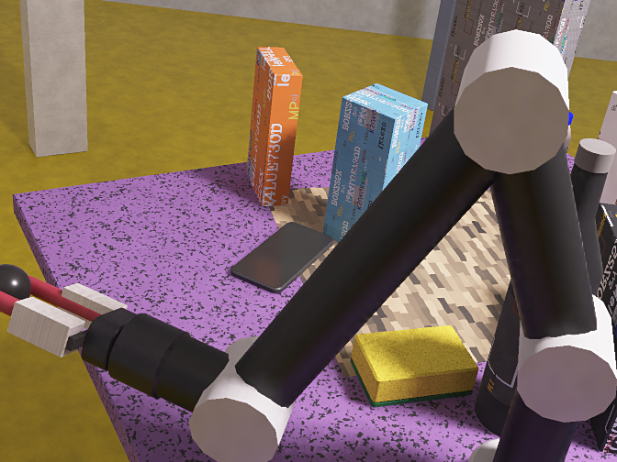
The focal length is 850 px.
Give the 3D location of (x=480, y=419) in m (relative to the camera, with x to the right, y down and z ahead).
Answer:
(0.170, 0.186, 0.833)

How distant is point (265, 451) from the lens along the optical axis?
67.3 cm

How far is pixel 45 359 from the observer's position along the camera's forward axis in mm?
1983

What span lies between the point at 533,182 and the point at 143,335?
13.38 inches

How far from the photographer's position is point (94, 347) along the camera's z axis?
713 millimetres

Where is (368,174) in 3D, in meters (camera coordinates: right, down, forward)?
(0.072, -0.067, 1.014)

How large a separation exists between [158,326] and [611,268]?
450 mm

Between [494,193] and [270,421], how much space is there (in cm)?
24.3

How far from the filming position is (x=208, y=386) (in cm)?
68.5

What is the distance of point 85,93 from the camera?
2.74m

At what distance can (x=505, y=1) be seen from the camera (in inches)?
46.60

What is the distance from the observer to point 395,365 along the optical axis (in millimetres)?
836

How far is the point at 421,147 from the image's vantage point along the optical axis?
0.59 m

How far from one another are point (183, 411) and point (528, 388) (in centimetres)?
33.4

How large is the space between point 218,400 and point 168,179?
1.869ft

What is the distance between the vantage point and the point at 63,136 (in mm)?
2784

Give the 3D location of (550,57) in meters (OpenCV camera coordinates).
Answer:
(0.160, -0.115, 0.558)

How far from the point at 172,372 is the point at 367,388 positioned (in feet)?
0.75
